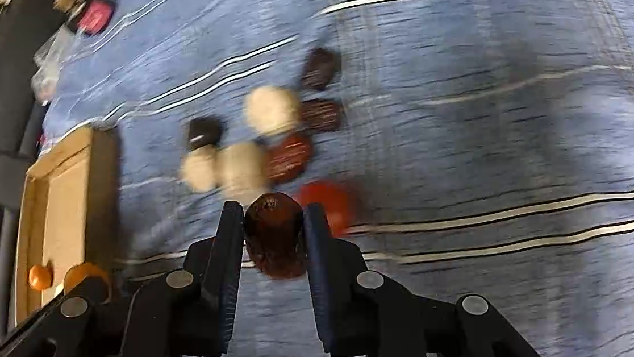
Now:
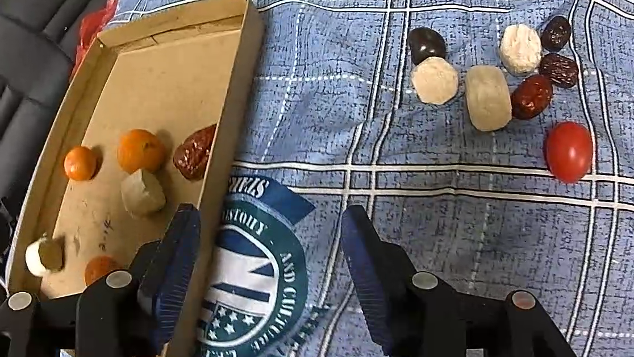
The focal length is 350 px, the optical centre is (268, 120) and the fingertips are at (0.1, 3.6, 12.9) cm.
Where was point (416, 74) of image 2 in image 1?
[188, 168]
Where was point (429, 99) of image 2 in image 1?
[202, 188]
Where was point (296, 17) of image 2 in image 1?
[131, 128]
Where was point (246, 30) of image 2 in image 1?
[95, 155]
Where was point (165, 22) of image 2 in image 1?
[58, 155]
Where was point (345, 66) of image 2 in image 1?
[152, 170]
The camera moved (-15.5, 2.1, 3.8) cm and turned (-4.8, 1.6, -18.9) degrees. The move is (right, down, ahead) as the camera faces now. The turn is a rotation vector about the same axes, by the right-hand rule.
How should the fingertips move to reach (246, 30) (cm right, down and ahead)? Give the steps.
Match in image 1: (95, 155)
Lens distortion: too large to triangulate
Depth by eye ≈ 25.7 cm
Right of the camera ≈ -1.7 cm
Down from the camera ≈ -6.8 cm
Offset = (right, down, depth) - fingertips = (-1.7, -6.8, 25.7) - (0.1, 3.6, 12.9) = (-1.8, -10.4, 12.8) cm
If I closed now, would that point be between the fingertips? no
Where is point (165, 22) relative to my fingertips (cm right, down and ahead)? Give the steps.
Match in image 1: (58, 155)
Lens distortion: too large to triangulate
Depth by eye ≈ 31.8 cm
Right of the camera ≈ -9.9 cm
Down from the camera ≈ -9.5 cm
Offset = (right, down, depth) - fingertips = (-9.9, -9.5, 31.8) - (0.1, 3.6, 12.9) = (-10.0, -13.1, 18.9) cm
If I closed now, would that point be between the fingertips? no
